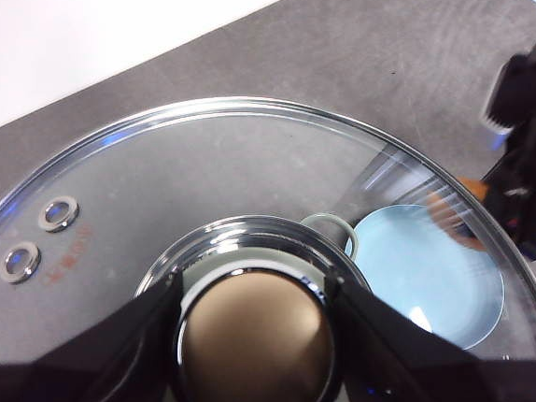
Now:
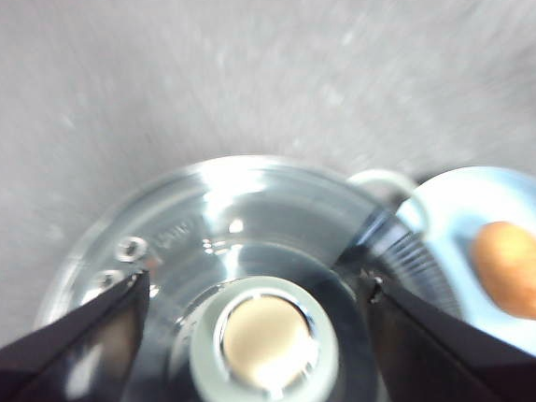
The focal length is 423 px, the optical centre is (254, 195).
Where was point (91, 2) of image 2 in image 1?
[120, 106]
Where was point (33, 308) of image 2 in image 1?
hidden
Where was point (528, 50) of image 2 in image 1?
[442, 113]
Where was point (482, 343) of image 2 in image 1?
on the gripper
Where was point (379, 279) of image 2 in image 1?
on the gripper
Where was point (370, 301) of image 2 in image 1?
on the gripper
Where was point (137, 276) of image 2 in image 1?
on the gripper
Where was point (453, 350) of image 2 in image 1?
on the gripper
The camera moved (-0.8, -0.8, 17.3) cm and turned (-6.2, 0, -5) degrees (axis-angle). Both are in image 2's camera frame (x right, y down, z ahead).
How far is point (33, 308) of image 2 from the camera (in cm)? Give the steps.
Match in image 1: hidden, so can't triangulate
Estimated depth ≈ 37.9 cm
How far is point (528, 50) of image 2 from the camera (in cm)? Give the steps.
Match in image 1: (442, 113)
Lens distortion: small
Corrected for the turn = (442, 113) rotated by (6.2, 0, 5) degrees = (455, 82)
Disparity in x = 455 − 528 = -73 px
Pixels from centre = 455 − 254 = 201 px
Depth = (focal length × move right − pixels from centre × move ahead) ÷ disparity = (423 × (-0.8) − 201 × 17.3) ÷ (-73) = (-338.4 − 3477.3) ÷ (-73) = -3815.7 ÷ (-73) = 52.3 cm
